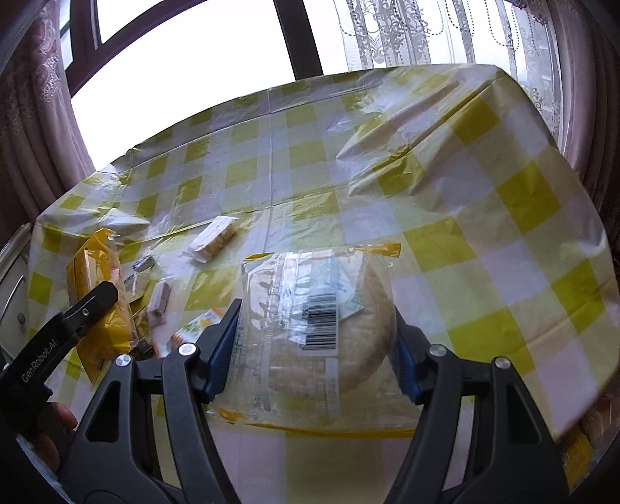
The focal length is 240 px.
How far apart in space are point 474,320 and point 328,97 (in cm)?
44.0

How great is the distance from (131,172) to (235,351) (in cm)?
59.4

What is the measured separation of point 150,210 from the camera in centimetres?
38.4

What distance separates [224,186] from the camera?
14.11 inches

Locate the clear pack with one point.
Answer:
[322, 330]

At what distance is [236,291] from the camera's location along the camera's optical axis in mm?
213

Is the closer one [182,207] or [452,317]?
[452,317]

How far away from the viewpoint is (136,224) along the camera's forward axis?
0.362m

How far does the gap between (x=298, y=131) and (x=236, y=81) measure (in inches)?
14.93

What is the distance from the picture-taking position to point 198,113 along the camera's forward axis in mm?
445

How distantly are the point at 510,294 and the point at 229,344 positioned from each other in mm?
196

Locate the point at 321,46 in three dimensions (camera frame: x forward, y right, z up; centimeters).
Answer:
(47.5, 1.9, 53.9)

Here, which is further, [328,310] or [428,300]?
[428,300]

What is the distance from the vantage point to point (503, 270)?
0.155 m

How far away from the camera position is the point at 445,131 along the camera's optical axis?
217 mm

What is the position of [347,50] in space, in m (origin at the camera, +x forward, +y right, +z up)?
(0.464, 0.088, 0.514)

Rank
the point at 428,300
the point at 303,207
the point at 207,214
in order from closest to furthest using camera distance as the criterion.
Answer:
the point at 428,300, the point at 303,207, the point at 207,214

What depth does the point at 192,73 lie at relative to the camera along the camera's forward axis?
19.66 inches
